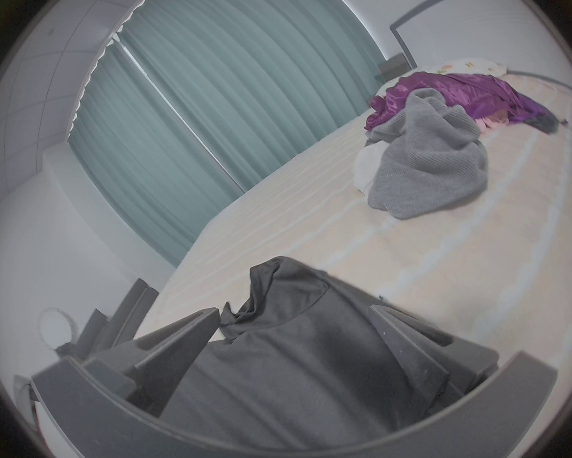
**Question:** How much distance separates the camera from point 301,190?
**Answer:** ~0.471 m

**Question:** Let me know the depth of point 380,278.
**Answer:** ~0.149 m

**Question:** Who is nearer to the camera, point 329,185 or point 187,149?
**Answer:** point 329,185

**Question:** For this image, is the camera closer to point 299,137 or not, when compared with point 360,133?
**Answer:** no

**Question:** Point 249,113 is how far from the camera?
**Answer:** ~1.121 m

